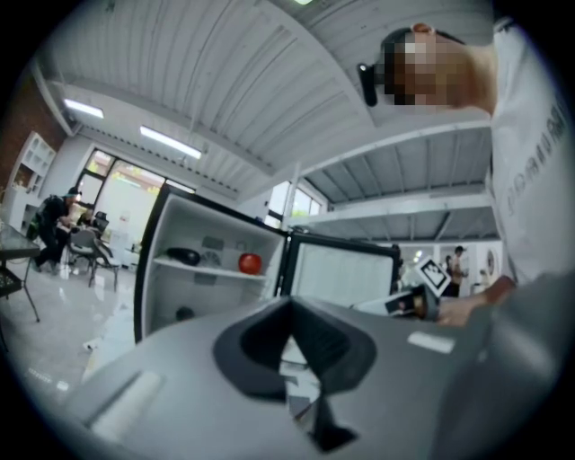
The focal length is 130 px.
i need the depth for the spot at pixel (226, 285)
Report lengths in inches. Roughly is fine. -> 21 in
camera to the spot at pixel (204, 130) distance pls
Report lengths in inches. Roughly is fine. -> 66 in
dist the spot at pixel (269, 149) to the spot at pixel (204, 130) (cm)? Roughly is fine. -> 112 cm
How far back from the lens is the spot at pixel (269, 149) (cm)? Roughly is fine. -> 212 cm
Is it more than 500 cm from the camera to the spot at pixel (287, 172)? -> no
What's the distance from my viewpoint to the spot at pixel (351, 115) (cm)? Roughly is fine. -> 125 cm
